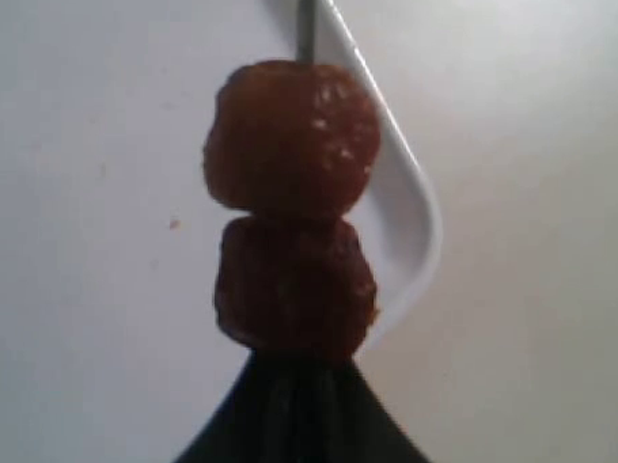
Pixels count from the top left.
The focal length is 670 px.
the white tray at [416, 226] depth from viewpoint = 25.3 cm
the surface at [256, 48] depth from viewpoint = 22.0 cm
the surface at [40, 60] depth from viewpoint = 18.1 cm
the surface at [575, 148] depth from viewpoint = 31.6 cm
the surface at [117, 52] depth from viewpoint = 19.3 cm
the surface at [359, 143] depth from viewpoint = 9.8 cm
